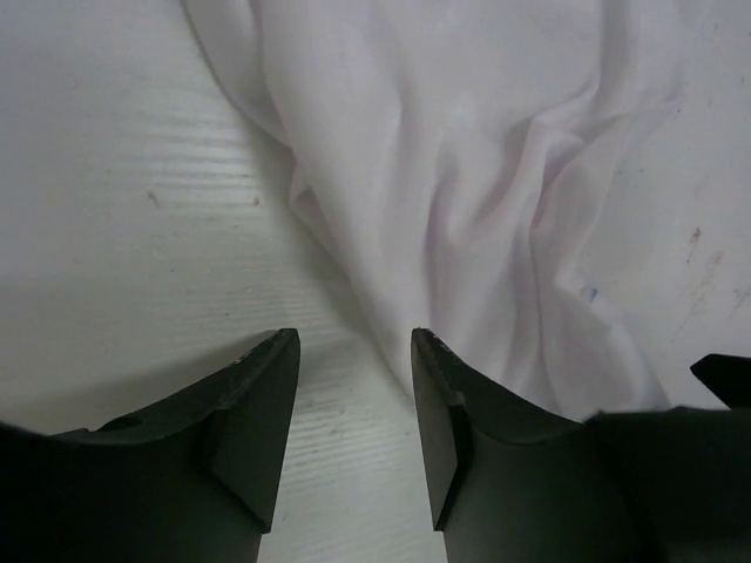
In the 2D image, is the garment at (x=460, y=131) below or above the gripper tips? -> Above.
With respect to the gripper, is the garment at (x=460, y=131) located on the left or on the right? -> Right.
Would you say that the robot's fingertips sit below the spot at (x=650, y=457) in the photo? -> No.
